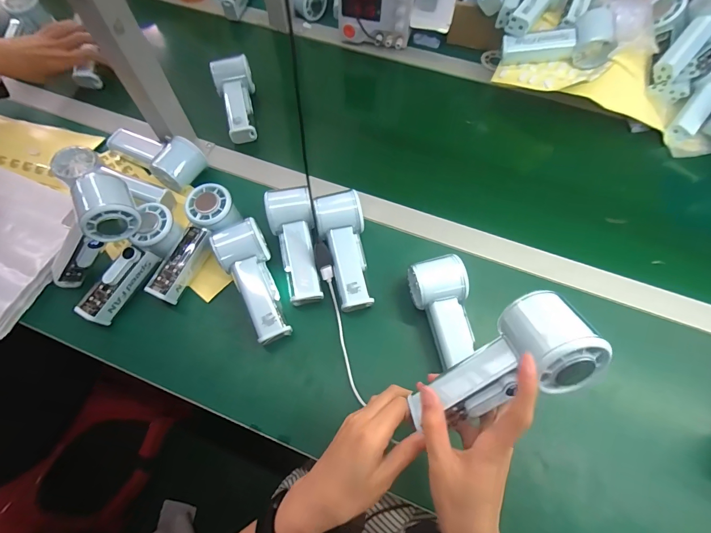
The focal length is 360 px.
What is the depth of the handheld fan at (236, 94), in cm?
56.6
